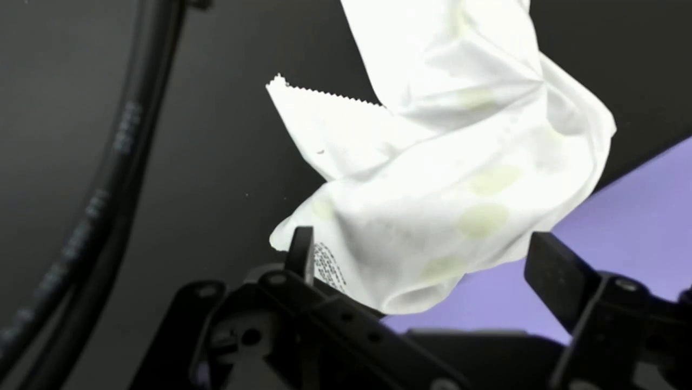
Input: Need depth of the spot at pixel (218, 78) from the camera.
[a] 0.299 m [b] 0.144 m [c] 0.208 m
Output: [c]
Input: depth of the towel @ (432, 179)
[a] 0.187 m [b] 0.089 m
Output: [a]
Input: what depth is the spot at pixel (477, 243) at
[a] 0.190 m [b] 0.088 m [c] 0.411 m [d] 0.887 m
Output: [a]
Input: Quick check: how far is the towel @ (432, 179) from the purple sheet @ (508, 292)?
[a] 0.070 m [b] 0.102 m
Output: [b]
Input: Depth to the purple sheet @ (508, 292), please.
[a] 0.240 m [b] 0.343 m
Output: [a]
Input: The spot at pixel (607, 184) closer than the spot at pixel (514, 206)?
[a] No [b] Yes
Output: [a]
